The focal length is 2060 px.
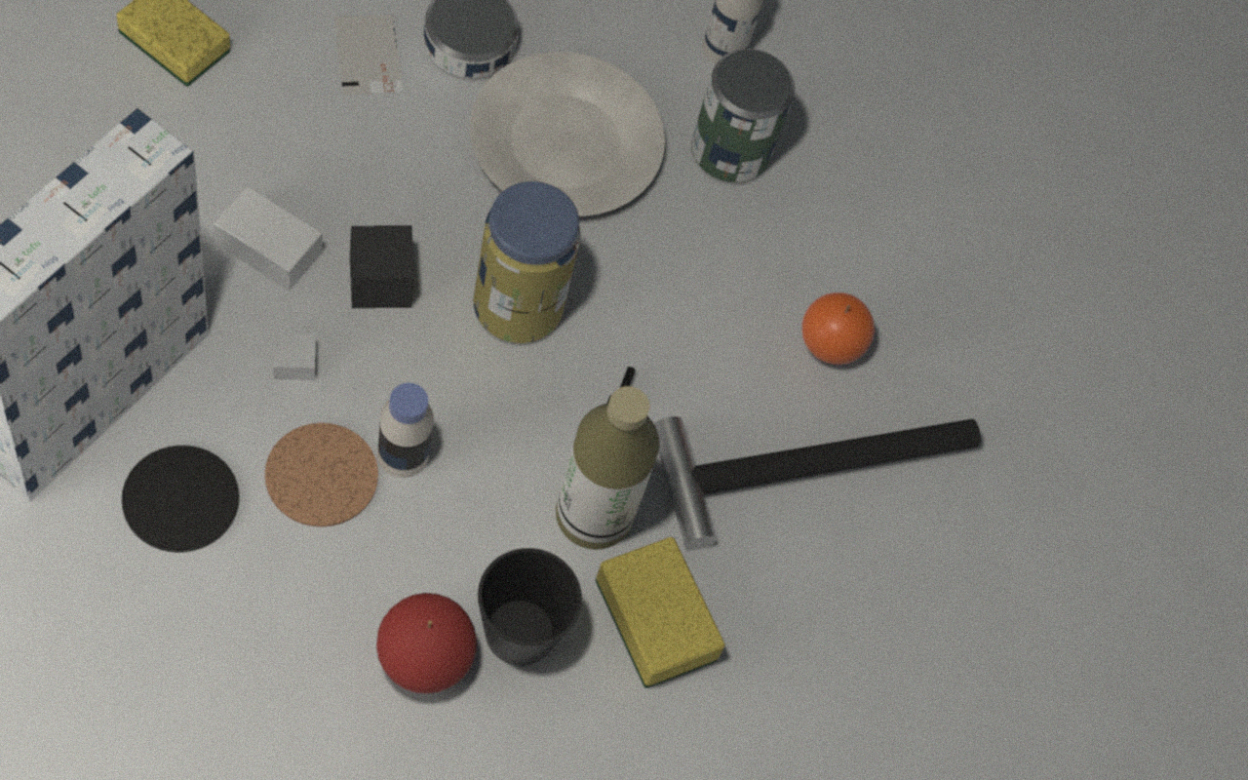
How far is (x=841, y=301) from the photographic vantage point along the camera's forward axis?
1755 mm

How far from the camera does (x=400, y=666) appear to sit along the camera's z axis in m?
1.55

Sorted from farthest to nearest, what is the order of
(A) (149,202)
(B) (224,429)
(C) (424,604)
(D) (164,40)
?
(D) (164,40)
(B) (224,429)
(C) (424,604)
(A) (149,202)

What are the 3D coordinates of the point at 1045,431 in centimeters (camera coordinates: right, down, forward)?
(36.6, 3.6, 179.1)

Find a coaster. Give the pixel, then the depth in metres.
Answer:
(180, 498), 1.645 metres

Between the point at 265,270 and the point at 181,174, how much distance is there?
0.879 feet

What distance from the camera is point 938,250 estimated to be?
186.1 centimetres

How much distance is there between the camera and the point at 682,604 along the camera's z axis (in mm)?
1629

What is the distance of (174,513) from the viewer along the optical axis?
5.375 feet

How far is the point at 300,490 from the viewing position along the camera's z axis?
166.2 centimetres

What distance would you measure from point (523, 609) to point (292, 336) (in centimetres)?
29.8

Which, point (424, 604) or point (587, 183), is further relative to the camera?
point (587, 183)

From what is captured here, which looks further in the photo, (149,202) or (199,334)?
(199,334)

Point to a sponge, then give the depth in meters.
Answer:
(175, 36), 1.814 meters

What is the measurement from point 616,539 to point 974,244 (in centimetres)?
45.6

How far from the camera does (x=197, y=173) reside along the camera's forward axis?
1.79 metres

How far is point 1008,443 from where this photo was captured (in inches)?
70.09

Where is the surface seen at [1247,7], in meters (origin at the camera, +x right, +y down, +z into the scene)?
(0.618, -0.380, 2.044)

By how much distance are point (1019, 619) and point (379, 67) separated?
746 mm
